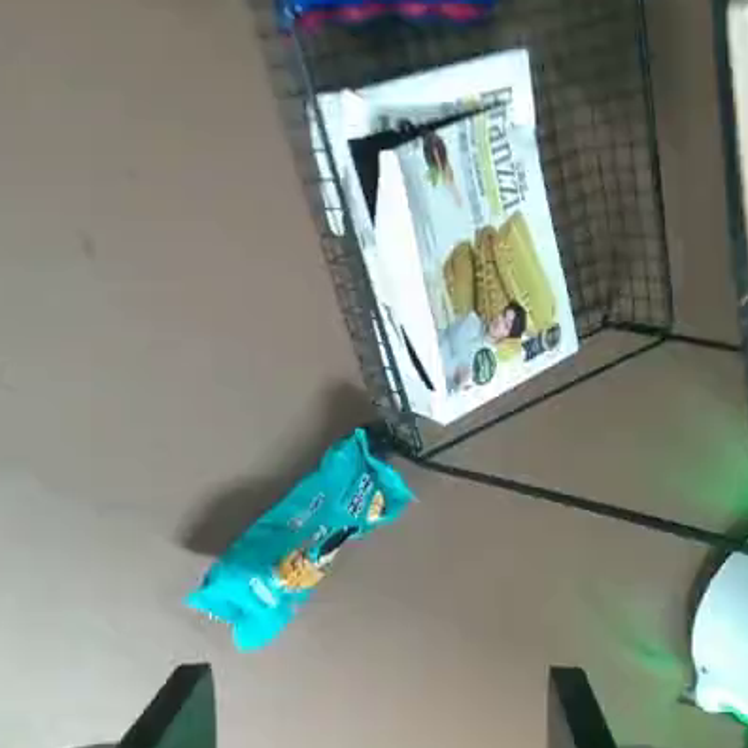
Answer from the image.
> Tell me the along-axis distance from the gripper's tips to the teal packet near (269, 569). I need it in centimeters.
The teal packet near (269, 569): 19.6 centimeters.
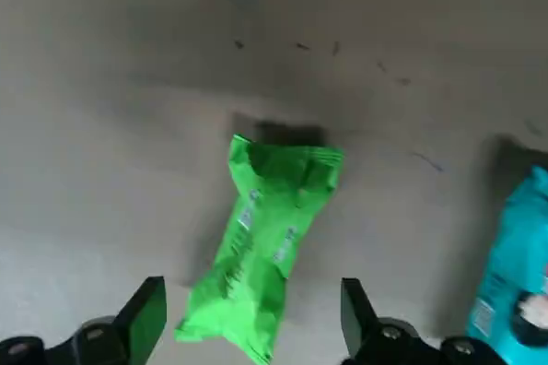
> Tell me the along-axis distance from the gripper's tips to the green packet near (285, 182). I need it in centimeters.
The green packet near (285, 182): 2.4 centimeters.
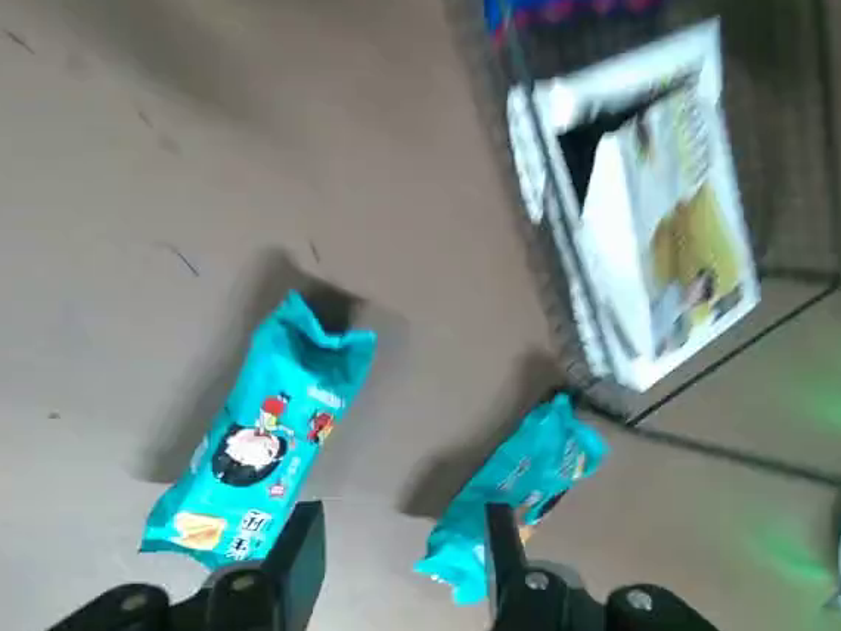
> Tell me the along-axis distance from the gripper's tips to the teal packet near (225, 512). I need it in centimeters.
The teal packet near (225, 512): 8.1 centimeters.
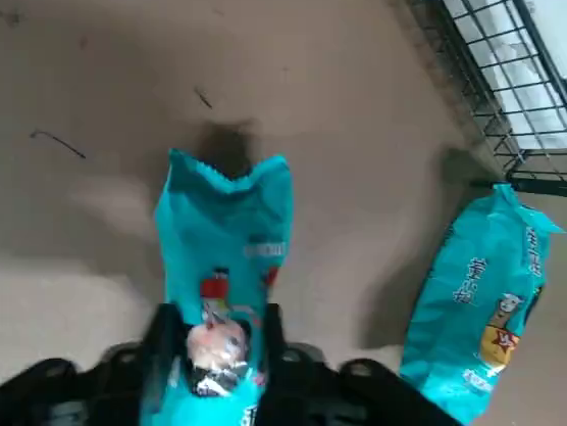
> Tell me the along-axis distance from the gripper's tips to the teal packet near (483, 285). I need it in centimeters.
The teal packet near (483, 285): 3.9 centimeters.
